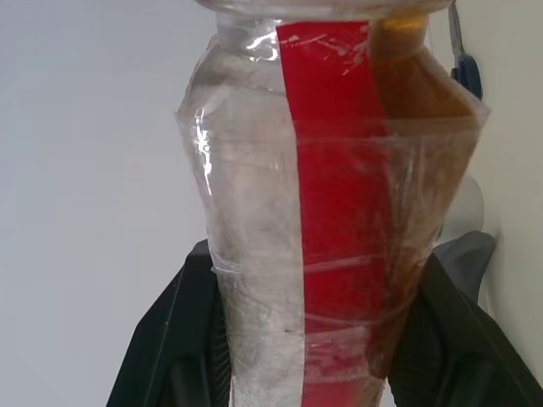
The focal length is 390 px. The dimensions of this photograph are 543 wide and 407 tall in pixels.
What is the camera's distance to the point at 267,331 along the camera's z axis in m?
0.07

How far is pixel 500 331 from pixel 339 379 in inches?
1.15

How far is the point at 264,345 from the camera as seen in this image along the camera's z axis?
0.234 feet

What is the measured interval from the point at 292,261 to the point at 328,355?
21 millimetres

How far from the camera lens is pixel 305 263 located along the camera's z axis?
6.1 cm

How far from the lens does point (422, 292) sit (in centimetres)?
6.4

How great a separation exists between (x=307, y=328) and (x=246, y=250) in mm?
18

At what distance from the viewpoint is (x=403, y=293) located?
64mm

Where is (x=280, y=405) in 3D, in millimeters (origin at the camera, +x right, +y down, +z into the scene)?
(2, 41, 78)

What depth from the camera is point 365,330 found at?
67 mm

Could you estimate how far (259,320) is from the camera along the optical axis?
0.225 feet

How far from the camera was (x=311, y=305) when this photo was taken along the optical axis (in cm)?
6.4

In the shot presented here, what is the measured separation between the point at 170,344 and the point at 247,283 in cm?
1.5

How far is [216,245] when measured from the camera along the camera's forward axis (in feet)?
0.22

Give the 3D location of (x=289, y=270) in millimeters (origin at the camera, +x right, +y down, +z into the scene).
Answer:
(3, 11, 62)

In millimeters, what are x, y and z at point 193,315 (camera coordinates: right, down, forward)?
(-13, 18, 63)

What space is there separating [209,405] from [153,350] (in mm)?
14
